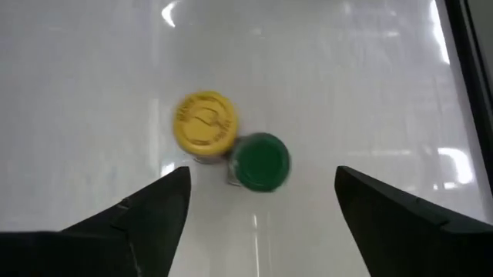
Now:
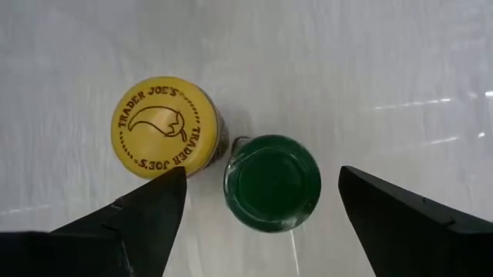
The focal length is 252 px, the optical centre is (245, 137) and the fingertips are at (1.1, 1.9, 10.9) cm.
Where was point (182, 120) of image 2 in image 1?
[218, 116]
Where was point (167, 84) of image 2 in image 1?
[211, 95]
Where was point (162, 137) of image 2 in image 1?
[206, 126]
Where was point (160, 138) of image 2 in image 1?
[204, 126]
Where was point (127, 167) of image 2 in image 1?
[180, 144]
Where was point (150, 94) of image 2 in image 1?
[200, 100]
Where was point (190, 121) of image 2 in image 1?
[224, 117]
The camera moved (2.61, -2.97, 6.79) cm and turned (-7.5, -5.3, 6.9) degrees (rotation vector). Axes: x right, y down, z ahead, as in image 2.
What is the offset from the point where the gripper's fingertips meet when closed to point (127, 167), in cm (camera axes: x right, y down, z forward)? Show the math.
Same point in image 1: (180, 144)
Lens distortion: small
Corrected for the turn = (180, 144) rotated by (7.5, 5.3, -6.9) degrees = (203, 117)
Disparity in x = 203 - 127 = 76 px
Pixels from centre = 203 - 245 = -42 px
Depth = (focal length × move right - pixels from centre × move ahead) / disparity = (252 × 2.61 - (-42) × 6.79) / 76 = (657.72 - (-285.18)) / 76 = 942.9 / 76 = 12.4 cm
Right of the camera = (x - centre x) × depth / focal length = (127 - 245) × 12.4 / 252 = -5.8 cm
Down from the camera = (y - centre y) × depth / focal length = (167 - 137) × 12.4 / 252 = 1.5 cm
Offset = (right, down, depth) - fingertips = (-5.8, 1.5, 12.4) - (1.1, 1.9, 10.9) = (-6.9, -0.4, 1.5) cm
Between the fingers? no
